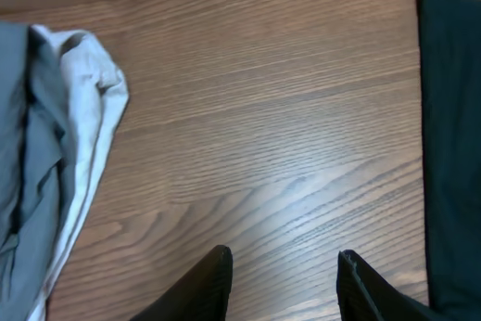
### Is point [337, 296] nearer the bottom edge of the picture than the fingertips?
Yes.

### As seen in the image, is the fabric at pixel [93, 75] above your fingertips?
Yes.

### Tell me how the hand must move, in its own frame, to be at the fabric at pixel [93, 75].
18.7 cm to the left / 1.4 cm up / 22.1 cm forward.

